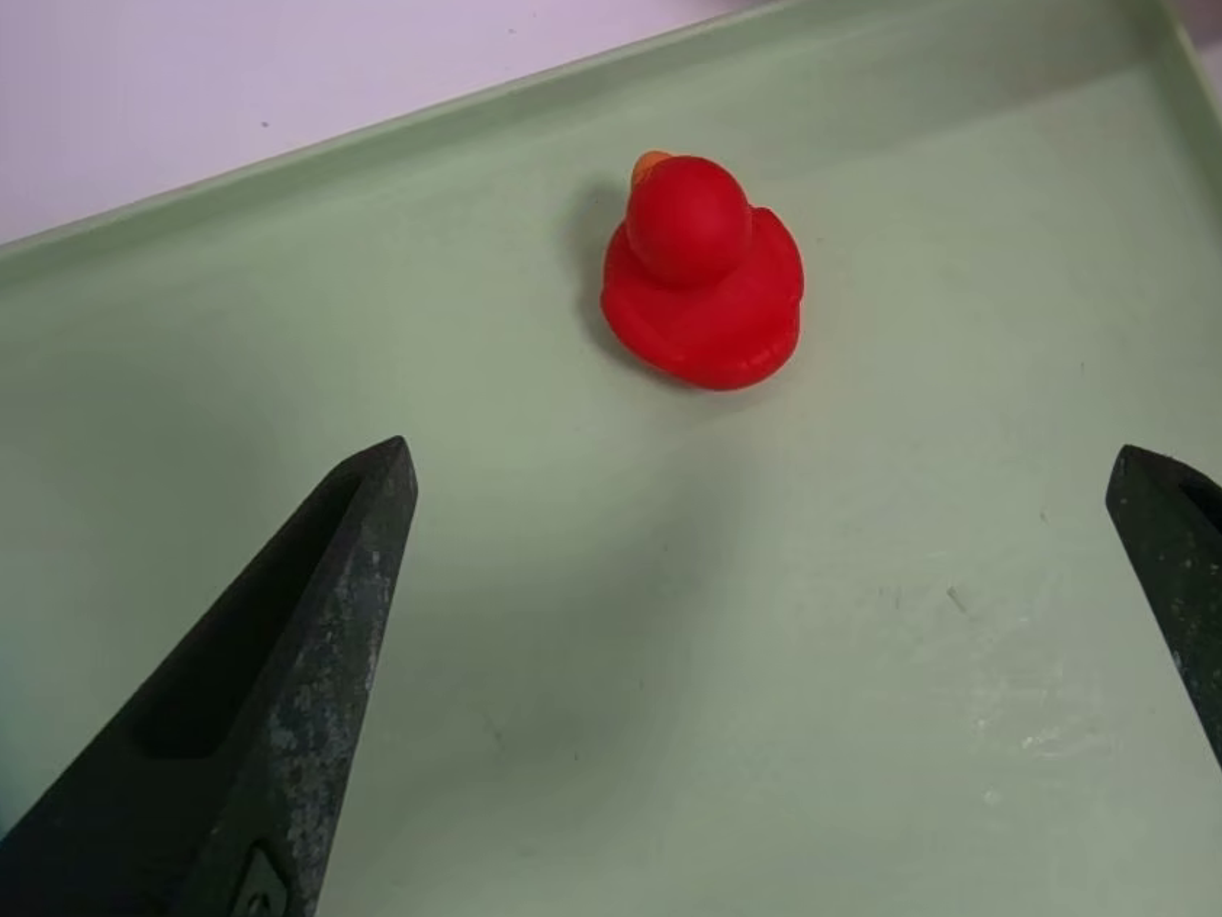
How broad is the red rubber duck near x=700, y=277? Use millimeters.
Approximately 45 millimeters
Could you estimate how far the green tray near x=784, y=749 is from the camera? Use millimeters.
Approximately 217 millimeters
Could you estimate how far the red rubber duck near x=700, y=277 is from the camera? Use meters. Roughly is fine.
Approximately 0.20 meters
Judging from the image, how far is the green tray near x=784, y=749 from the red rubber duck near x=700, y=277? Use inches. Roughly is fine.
Approximately 4 inches
